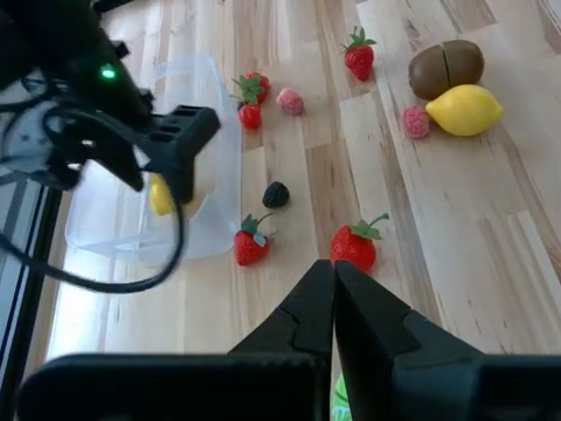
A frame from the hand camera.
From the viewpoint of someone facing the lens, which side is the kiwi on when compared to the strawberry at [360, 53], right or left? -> left
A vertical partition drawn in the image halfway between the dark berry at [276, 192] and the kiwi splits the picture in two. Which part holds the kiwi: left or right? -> right
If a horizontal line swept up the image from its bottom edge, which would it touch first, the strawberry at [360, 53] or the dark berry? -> the dark berry
